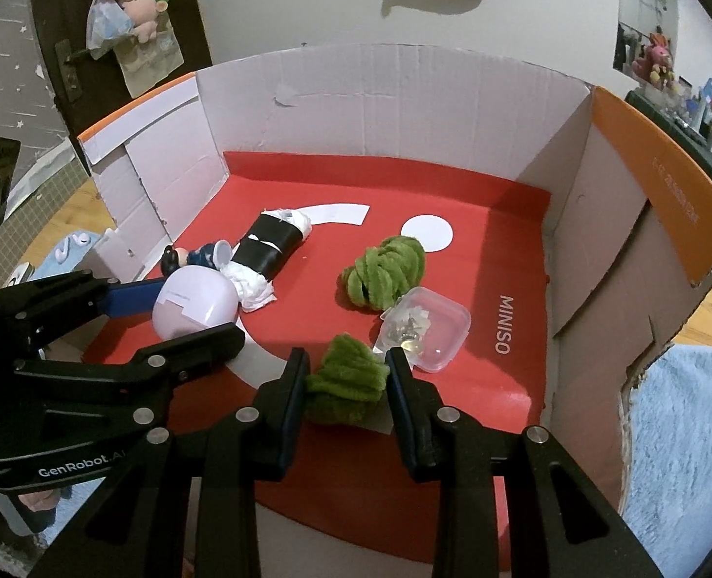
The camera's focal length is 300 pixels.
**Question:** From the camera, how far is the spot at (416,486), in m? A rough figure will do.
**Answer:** Depth: 0.09 meters.

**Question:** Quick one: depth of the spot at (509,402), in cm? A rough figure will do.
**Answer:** That's 11 centimeters.

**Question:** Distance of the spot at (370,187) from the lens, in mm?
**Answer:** It's 209 millimeters away.

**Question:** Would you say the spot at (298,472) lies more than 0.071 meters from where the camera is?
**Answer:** yes

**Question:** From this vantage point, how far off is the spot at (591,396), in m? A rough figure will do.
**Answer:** Depth: 0.08 meters.

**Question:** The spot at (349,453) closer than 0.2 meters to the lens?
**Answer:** yes

